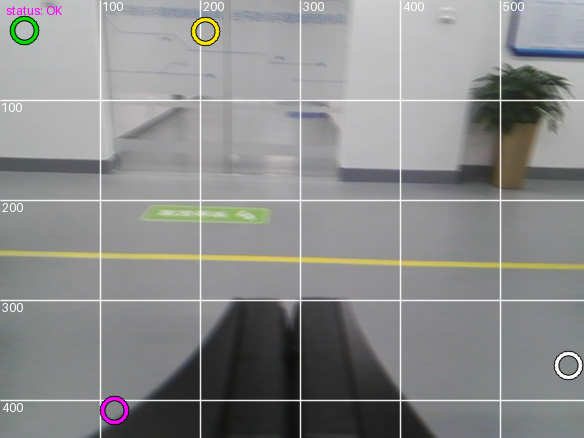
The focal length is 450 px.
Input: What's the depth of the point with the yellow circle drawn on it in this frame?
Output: 3.3 m.
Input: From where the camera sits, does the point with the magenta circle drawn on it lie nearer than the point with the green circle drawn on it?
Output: Yep.
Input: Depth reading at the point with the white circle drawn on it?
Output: 1.5 m.
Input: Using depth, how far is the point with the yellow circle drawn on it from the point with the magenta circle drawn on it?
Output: 2.7 m.
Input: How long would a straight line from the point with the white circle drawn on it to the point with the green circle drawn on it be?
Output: 3.7 m.
